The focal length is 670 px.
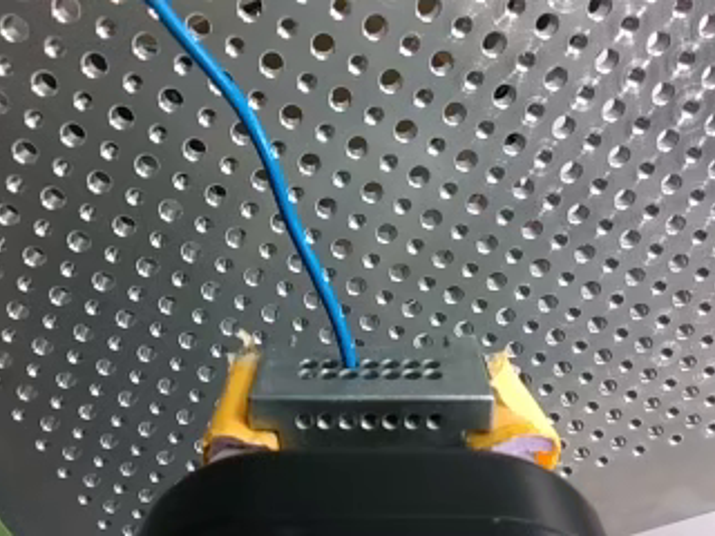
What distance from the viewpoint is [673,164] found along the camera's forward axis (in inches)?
11.10

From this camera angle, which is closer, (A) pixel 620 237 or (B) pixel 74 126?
(B) pixel 74 126

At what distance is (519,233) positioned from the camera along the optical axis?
292 mm

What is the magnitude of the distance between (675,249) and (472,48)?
13.2 cm

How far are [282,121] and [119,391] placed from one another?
15.1 centimetres

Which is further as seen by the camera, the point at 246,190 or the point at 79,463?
the point at 79,463

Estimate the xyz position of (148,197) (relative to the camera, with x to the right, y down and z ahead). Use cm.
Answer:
(-8.4, -2.8, 27.1)

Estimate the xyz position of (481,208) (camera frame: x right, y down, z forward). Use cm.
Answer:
(5.3, -2.5, 28.7)

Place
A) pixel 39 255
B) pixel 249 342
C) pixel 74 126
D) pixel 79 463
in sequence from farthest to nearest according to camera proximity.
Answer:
1. pixel 79 463
2. pixel 249 342
3. pixel 39 255
4. pixel 74 126

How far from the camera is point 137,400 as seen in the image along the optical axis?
318mm

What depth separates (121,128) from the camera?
258 millimetres

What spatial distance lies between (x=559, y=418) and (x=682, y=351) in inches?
2.67

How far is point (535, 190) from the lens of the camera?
283 mm

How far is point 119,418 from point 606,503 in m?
0.27

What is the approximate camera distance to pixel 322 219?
0.28 meters

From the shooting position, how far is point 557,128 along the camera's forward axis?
0.895 feet

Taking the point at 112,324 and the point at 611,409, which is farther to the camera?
the point at 611,409

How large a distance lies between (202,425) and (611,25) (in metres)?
0.25

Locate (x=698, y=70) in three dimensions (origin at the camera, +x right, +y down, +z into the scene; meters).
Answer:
(0.132, -0.077, 0.264)

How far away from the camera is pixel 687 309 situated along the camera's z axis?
1.043ft

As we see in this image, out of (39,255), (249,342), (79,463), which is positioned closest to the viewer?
(39,255)

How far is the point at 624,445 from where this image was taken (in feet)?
1.17

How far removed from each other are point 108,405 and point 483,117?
8.46 inches
